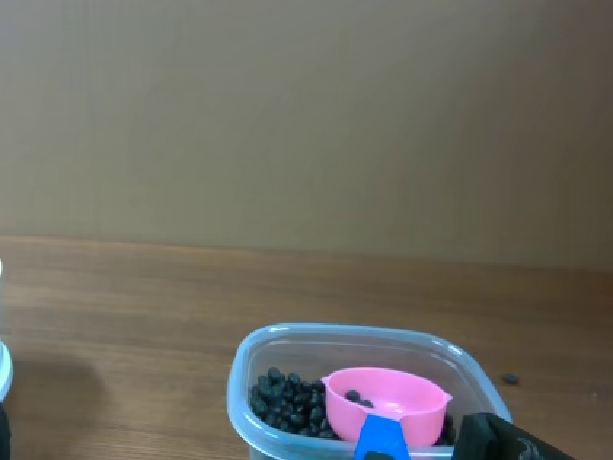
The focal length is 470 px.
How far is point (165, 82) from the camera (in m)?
0.562
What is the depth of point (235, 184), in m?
0.609
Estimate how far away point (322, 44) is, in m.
0.535
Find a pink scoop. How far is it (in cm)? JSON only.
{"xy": [408, 399], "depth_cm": 32.0}
